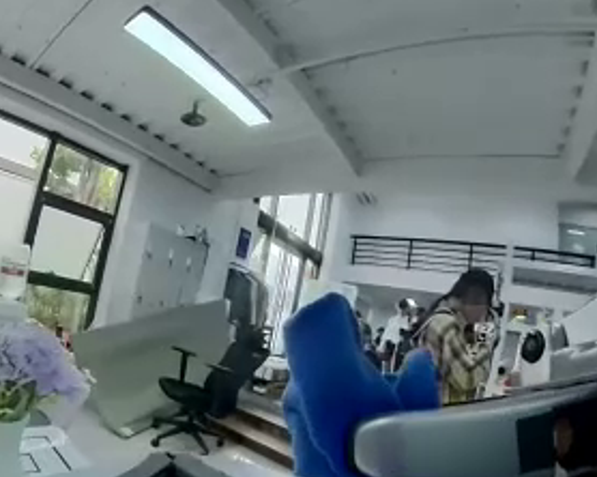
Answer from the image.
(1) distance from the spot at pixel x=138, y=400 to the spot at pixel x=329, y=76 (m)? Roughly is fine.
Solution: About 3.0 metres.
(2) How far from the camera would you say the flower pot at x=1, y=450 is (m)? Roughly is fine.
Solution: The camera is 0.2 metres from the flower pot at x=1, y=450.
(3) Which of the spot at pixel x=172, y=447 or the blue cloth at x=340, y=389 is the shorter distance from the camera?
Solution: It looks like the blue cloth at x=340, y=389 is nearer.
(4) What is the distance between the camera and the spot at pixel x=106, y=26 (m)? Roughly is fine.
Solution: The camera is 1.9 metres from the spot at pixel x=106, y=26.
